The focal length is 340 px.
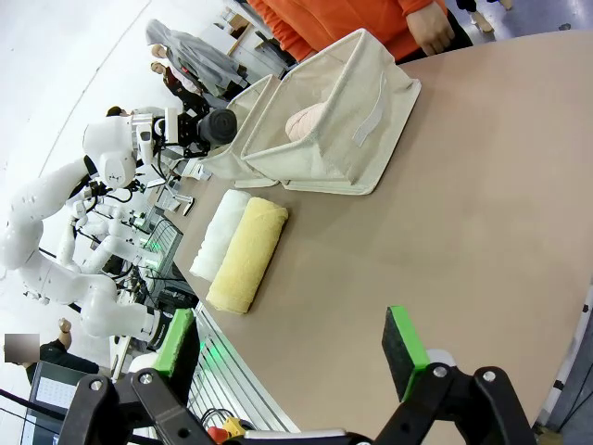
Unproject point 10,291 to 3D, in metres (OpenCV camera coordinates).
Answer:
(-3.670, 0.797, 3.138)

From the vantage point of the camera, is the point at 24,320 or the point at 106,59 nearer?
the point at 24,320

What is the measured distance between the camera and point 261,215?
0.585 m

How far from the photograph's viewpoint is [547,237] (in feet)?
0.808

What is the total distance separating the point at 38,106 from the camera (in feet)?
12.354

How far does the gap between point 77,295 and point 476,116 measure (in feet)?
3.347

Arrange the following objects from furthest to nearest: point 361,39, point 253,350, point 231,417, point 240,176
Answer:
point 240,176 → point 231,417 → point 253,350 → point 361,39

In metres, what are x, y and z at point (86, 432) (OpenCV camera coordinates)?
(-0.060, 0.058, 0.070)

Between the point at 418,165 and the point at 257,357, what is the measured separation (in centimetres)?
37.4

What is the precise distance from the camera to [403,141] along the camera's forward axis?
1.509 feet

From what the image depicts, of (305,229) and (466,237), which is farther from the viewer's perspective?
(305,229)

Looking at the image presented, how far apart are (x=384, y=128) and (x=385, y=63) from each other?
104 millimetres

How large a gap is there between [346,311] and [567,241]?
0.269 m

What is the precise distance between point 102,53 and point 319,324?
5686 mm

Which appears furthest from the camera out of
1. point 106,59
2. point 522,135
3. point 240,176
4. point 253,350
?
point 106,59

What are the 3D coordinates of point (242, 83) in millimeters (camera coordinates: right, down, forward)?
(-452, -1193, 2572)

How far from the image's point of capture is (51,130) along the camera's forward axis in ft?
12.989

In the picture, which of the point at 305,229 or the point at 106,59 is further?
the point at 106,59

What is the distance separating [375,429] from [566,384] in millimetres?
191

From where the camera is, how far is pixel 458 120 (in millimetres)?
390

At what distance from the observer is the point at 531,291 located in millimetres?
241

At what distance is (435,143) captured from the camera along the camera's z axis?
40.9 cm

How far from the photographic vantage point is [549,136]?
27.5 centimetres
